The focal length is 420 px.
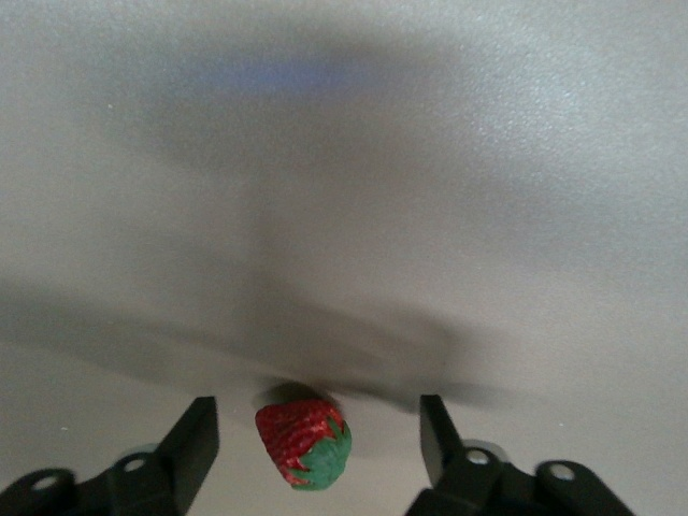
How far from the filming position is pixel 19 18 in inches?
4.91

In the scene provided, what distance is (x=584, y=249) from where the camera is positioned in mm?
133

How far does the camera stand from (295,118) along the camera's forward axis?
0.418 ft

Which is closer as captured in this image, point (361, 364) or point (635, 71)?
point (635, 71)

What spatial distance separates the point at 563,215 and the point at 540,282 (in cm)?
2.4

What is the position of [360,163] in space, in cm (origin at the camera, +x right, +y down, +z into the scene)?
(0.4, -3.0, 13.1)

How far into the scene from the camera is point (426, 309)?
0.147 meters

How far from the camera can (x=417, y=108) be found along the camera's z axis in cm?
12.3

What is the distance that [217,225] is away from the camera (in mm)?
143

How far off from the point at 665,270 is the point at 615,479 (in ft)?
0.304

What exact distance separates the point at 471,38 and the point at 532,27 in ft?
0.053

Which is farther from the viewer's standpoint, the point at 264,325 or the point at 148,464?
the point at 264,325

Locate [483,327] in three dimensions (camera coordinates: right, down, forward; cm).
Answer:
(4.8, 2.4, 14.7)

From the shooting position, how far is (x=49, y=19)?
0.124 metres

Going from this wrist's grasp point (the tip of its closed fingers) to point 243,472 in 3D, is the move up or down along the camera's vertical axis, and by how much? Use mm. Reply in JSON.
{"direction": "down", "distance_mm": 37}

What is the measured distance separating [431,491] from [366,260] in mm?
74

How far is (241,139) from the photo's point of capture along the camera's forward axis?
13.1 centimetres

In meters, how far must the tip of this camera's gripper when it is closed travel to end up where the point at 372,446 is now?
0.030

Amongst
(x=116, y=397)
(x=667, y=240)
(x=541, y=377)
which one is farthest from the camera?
(x=116, y=397)

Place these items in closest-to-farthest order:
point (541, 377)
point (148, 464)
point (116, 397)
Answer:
point (148, 464), point (541, 377), point (116, 397)

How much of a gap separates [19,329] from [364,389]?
5.65 inches

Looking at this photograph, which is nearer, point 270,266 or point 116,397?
point 270,266

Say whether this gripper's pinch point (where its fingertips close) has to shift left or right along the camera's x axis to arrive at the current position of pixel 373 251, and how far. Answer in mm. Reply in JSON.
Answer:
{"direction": "right", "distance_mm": 20}

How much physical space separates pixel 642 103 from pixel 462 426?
12.6cm

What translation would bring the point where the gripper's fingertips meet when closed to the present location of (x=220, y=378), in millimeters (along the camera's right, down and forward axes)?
(-40, -11, 5)

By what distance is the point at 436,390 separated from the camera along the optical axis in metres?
0.160

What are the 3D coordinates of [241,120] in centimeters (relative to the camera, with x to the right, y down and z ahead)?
(-3.3, -4.3, 12.9)
